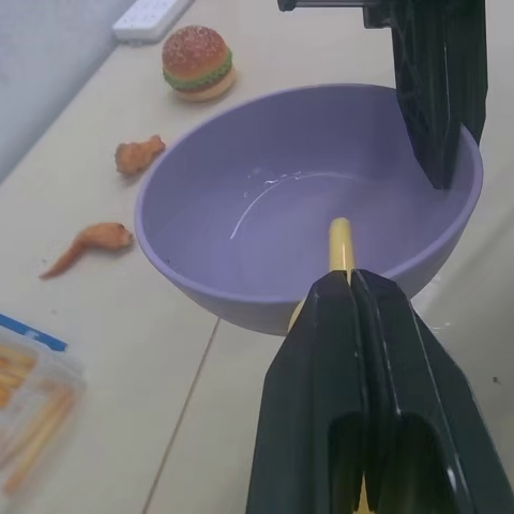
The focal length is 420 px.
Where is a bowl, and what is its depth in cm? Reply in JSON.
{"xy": [241, 200], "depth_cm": 20.6}
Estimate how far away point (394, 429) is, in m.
0.058
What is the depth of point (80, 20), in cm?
63.0
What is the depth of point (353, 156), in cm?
20.6
